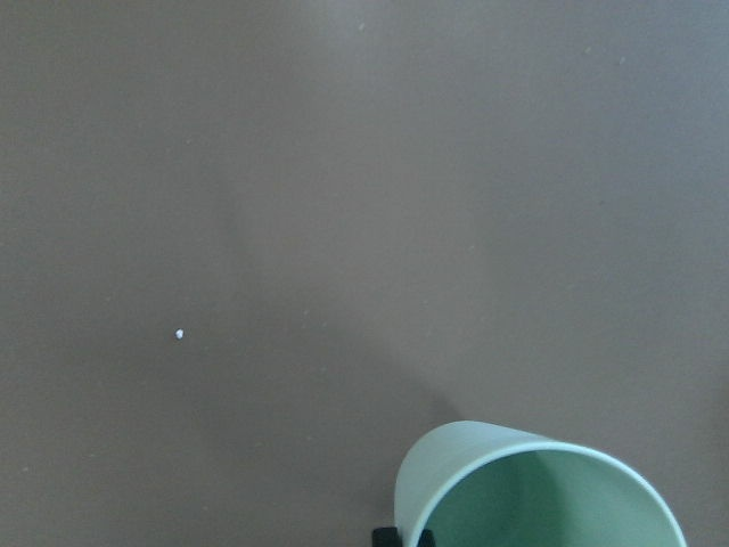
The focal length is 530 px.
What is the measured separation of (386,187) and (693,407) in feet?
0.577

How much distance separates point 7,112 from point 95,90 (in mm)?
39

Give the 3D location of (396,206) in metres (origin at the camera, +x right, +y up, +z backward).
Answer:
(0.015, 0.032, -0.244)

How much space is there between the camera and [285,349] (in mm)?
235

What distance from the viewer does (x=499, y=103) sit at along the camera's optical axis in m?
0.251

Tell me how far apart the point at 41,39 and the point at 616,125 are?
270mm

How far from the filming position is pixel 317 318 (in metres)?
0.237

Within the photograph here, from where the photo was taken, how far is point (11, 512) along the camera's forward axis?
0.222 metres

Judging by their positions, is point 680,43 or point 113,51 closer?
point 113,51

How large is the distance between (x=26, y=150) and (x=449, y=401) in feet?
0.718

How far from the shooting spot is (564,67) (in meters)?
0.255

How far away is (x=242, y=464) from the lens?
9.07 inches

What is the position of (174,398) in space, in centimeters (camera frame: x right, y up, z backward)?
(-8.3, -5.3, -23.0)

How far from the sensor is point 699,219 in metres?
0.254

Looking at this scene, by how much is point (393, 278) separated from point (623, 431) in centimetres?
12.7

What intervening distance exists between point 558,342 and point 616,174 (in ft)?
0.279

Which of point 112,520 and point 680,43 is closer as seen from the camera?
point 112,520

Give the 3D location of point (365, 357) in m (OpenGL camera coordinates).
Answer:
(0.000, -0.036, -0.238)

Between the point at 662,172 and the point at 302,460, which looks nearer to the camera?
the point at 302,460

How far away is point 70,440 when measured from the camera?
22.6cm

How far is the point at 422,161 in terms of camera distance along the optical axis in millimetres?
246
